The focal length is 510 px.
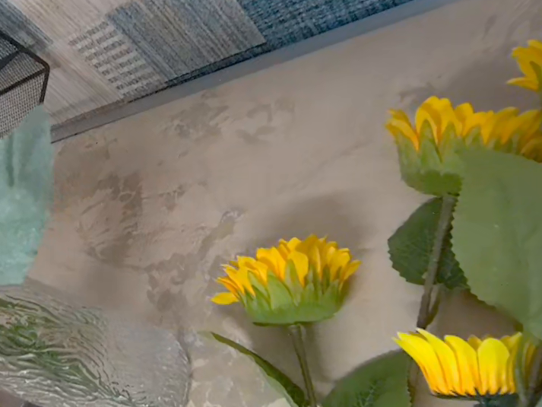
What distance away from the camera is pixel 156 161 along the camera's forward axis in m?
0.538

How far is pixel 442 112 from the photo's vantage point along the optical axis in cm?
33.6

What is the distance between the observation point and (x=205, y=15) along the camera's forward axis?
0.513 metres

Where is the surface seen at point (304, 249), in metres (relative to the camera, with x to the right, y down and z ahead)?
(0.017, 0.027, 0.353)

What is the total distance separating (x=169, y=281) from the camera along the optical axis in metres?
0.463

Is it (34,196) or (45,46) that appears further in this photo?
(45,46)

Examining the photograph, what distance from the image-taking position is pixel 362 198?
411 millimetres

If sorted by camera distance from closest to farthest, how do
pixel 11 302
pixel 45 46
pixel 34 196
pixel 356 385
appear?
pixel 34 196, pixel 11 302, pixel 356 385, pixel 45 46

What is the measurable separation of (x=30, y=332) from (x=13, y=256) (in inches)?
7.40

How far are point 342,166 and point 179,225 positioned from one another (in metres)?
0.153

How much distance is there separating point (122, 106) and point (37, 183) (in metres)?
0.525

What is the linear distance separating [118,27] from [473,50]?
0.321 meters

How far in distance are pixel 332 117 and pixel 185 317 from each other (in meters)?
0.195

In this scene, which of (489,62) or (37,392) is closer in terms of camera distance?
(37,392)

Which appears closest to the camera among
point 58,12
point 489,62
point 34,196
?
point 34,196

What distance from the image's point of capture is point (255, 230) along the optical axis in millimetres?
443

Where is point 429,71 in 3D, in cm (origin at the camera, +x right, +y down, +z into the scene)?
(10.6, -9.0, 43.0)

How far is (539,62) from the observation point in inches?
12.80

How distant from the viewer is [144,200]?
52.3 cm

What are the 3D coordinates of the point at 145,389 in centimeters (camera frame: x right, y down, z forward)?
(-9.1, 12.7, 37.1)

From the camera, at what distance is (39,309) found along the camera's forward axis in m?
0.305

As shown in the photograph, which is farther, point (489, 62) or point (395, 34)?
point (395, 34)

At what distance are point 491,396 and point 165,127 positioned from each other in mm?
371
